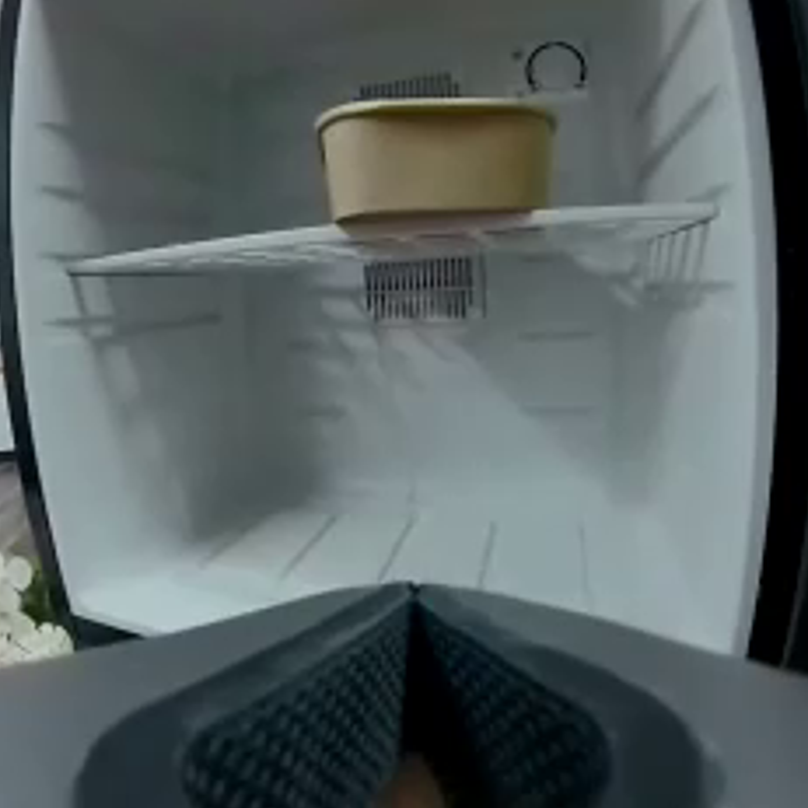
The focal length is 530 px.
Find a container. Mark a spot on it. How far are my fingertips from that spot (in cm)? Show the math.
Where the fingertips would meet: pixel (394, 579), depth ≈ 10.7 cm
Container: pixel (400, 155), depth ≈ 21.6 cm
Forward = object depth - fingertip depth = 21.6 - 10.7 = 10.9 cm
Right of the fingertips ≈ -0.4 cm
Down from the fingertips ≈ -12.7 cm
Straight-line distance = √(forward² + right² + down²) = √(10.9² + (-0.4)² + (-12.7)²) = 16.7 cm
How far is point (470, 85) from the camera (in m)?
0.399
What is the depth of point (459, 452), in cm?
42.9
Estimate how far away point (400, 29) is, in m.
0.391
